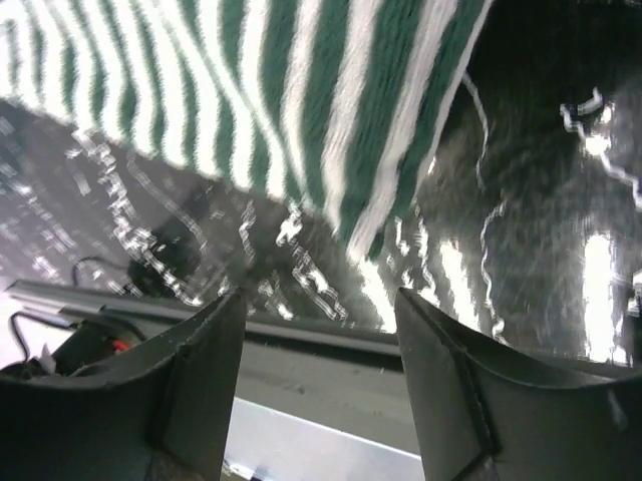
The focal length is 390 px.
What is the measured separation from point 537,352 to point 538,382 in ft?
0.49

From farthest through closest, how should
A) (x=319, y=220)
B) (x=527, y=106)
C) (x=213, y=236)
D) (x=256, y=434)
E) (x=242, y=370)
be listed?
(x=256, y=434)
(x=242, y=370)
(x=213, y=236)
(x=319, y=220)
(x=527, y=106)

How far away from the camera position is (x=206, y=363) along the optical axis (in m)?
0.10

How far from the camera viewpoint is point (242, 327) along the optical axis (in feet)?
0.45

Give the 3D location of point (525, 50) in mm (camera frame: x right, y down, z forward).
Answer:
(57, -56, 111)

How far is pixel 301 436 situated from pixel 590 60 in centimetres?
45.2

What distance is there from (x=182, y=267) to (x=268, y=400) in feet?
0.63

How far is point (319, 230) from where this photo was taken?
8.00 inches

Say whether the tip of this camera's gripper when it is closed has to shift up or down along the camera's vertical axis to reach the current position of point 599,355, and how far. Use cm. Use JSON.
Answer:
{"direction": "down", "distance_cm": 3.0}

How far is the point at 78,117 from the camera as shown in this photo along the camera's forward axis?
18.6 centimetres

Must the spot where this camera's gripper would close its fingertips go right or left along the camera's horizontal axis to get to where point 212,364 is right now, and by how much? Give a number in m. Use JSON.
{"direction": "left", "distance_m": 0.027}

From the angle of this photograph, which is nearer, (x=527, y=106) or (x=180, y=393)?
(x=180, y=393)

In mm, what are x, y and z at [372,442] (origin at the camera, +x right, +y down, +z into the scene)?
(44, 181, 357)

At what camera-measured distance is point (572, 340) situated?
175 mm

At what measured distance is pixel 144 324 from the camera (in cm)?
44.6

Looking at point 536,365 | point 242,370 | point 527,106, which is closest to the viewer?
point 536,365

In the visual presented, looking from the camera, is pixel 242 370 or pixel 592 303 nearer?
pixel 592 303

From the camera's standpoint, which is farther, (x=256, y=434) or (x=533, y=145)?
(x=256, y=434)

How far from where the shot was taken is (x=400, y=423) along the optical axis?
0.30 meters

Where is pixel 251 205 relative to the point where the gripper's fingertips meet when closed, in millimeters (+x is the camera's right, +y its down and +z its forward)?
(-38, -41, 65)

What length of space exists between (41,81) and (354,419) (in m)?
0.32

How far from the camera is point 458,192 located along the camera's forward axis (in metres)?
0.15

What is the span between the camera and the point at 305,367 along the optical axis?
0.32m

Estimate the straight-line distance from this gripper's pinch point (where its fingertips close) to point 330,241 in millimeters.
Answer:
60

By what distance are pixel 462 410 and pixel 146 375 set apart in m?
0.06

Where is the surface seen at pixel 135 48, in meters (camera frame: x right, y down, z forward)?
(-0.074, -0.077, 0.152)

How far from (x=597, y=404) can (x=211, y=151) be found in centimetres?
15.9
